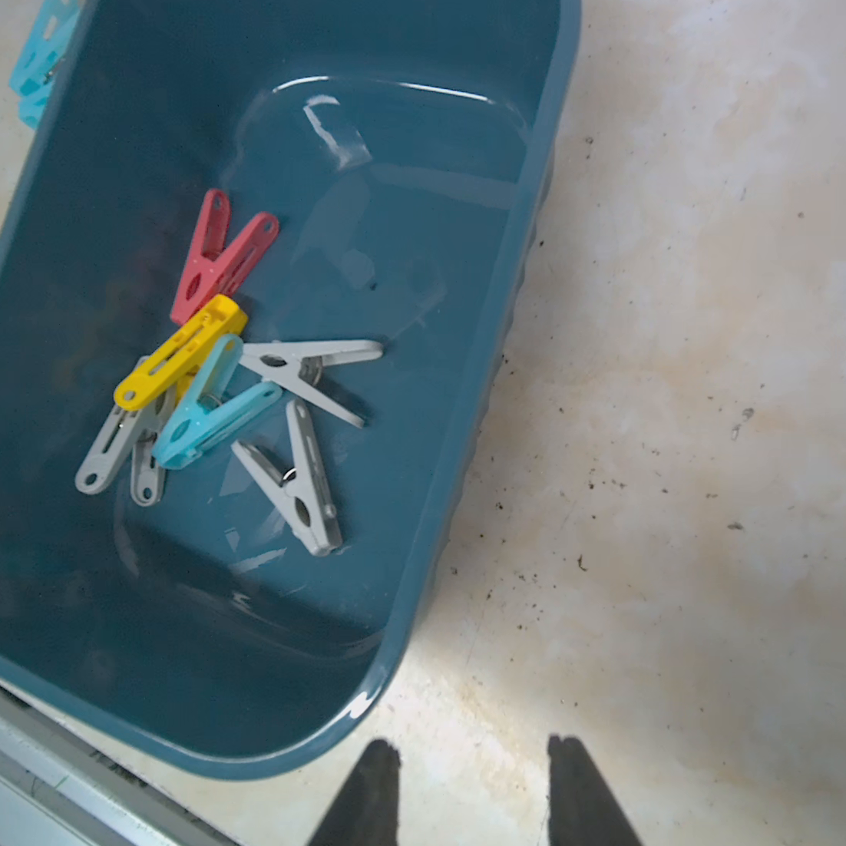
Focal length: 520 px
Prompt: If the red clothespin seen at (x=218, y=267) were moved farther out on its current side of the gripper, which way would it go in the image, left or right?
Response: Left.

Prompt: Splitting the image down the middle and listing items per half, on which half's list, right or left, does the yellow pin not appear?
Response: Right.

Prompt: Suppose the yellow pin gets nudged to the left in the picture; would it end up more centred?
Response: No.

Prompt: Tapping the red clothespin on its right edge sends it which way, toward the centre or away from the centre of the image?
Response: Away from the centre.

